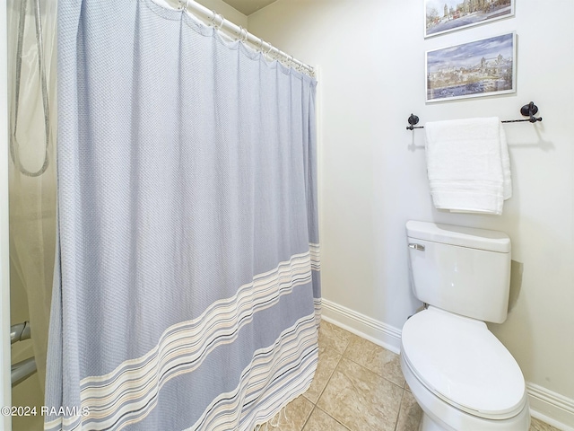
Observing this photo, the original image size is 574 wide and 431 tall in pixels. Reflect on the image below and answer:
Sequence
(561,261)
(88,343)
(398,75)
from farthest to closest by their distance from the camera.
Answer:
1. (398,75)
2. (561,261)
3. (88,343)

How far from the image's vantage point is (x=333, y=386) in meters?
1.30

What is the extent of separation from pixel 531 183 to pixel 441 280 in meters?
0.59

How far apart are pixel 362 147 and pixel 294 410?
5.05 ft

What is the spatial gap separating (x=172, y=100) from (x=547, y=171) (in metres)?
1.59

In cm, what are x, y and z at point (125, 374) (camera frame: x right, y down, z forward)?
(-52, 51, 74)

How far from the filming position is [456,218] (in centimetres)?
126

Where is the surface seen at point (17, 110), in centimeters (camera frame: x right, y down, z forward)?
(-72, -28, 62)

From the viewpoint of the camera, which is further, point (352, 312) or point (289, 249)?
point (352, 312)

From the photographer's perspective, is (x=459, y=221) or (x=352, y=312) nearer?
(x=459, y=221)

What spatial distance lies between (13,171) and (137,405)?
789 mm

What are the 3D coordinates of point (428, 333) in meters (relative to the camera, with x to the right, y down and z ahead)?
(0.62, 0.52, 1.03)

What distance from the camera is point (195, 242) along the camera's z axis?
35.6 inches

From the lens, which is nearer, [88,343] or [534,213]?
[88,343]

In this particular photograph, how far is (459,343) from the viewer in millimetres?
971

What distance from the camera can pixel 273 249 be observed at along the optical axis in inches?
50.0

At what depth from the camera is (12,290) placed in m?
0.75

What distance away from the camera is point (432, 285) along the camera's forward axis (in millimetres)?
1220

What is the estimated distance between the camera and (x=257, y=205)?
120cm

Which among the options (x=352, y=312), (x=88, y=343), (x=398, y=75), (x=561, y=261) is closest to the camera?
(x=88, y=343)

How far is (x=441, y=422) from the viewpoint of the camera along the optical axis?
78cm

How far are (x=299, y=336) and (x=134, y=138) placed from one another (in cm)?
133

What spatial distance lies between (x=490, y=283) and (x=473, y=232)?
0.25 metres
